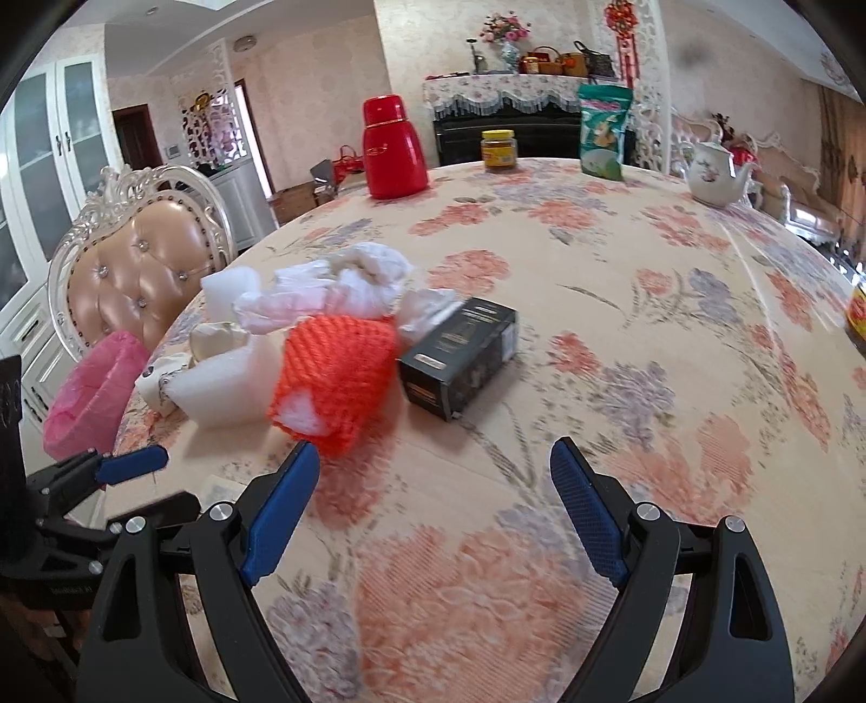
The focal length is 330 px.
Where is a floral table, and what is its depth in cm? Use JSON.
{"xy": [623, 336], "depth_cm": 24.8}
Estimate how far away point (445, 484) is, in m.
0.181
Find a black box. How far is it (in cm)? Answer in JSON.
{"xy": [460, 355], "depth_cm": 20.1}
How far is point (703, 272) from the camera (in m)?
0.305
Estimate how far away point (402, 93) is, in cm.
203.2
